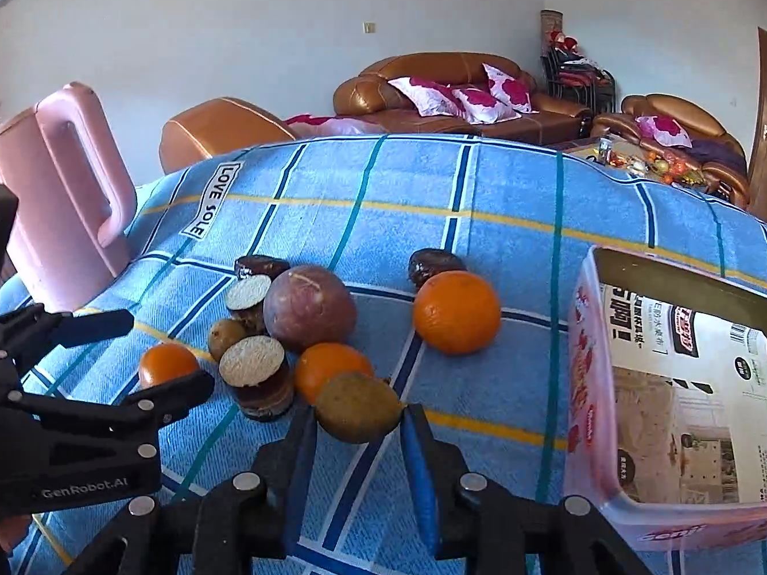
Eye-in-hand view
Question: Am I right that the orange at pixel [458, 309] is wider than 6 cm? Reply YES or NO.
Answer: NO

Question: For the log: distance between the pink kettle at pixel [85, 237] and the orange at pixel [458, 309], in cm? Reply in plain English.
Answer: Straight line: 34.3 cm.

